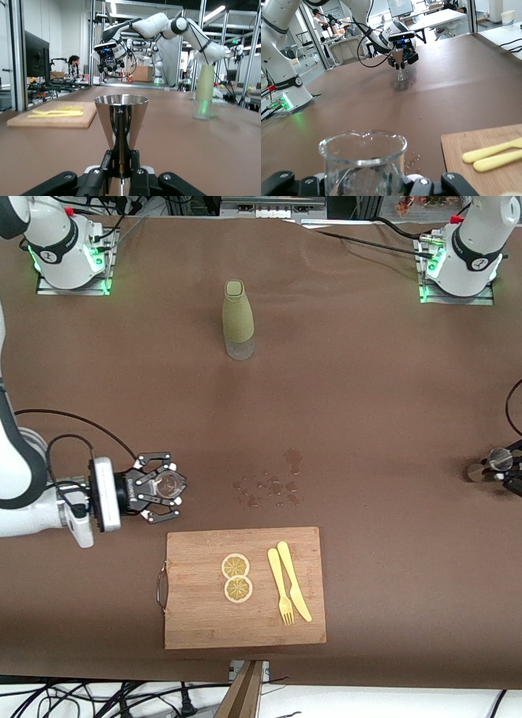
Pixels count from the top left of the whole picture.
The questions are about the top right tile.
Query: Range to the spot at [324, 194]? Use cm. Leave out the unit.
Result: 10.6
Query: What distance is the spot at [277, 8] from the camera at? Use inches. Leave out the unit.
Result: 27.6
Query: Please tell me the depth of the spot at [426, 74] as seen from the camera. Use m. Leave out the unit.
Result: 0.828
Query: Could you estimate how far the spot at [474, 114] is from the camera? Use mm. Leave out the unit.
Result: 487
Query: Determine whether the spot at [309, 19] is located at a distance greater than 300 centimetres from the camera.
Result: No.
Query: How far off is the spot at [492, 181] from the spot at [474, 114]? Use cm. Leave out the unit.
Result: 21.9
